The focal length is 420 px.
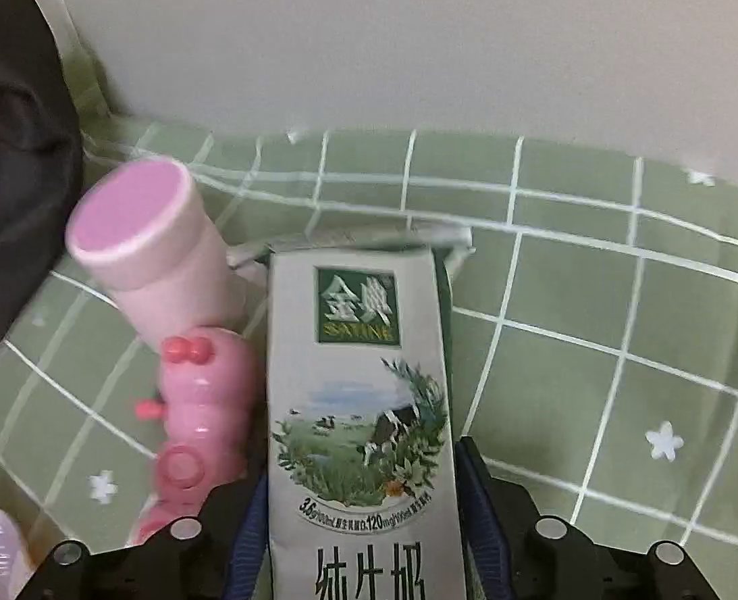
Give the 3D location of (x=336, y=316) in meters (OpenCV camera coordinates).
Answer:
(-0.009, 0.004, 0.112)

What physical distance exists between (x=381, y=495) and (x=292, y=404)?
0.031 meters

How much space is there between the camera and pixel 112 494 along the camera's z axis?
0.122 meters

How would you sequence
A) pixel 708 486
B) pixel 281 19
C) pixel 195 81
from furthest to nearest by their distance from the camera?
pixel 195 81
pixel 281 19
pixel 708 486

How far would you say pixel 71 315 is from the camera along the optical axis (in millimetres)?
166

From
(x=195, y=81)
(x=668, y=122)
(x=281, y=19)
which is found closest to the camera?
(x=668, y=122)

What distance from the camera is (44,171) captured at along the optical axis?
170 millimetres

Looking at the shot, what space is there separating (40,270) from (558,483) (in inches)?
10.95

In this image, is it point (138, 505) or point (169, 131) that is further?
point (169, 131)

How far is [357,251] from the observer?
12.3 centimetres

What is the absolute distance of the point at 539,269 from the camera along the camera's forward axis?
0.135m

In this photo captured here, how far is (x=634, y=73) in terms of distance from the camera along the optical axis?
107 millimetres

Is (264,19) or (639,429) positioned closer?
(639,429)

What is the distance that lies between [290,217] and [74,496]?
0.499 ft

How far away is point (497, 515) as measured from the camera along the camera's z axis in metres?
0.074

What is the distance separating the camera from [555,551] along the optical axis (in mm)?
60

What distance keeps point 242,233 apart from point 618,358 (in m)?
0.160

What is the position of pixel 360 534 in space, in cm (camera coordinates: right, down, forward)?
(-0.2, 5.2, 8.3)

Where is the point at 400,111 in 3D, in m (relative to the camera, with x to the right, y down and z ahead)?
(0.014, -0.084, 0.173)

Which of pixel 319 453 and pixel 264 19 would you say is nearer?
pixel 319 453

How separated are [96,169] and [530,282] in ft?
0.869

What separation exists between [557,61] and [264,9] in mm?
128

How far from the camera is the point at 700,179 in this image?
0.107 metres
